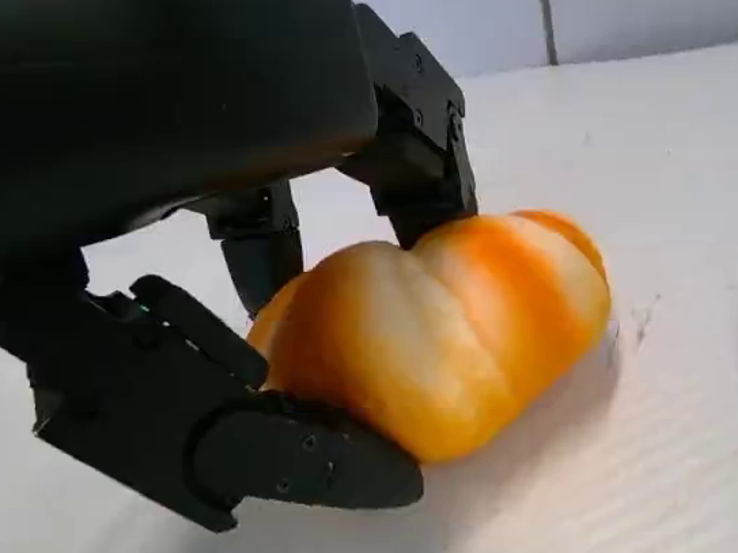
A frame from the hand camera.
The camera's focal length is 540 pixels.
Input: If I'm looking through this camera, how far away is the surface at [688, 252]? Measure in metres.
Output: 0.189
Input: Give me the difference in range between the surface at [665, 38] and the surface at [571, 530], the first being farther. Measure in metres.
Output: 0.237
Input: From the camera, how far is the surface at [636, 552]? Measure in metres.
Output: 0.113
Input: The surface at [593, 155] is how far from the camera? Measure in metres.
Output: 0.272
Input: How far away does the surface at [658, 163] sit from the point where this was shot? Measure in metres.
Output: 0.246
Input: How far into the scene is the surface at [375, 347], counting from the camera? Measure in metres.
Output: 0.111
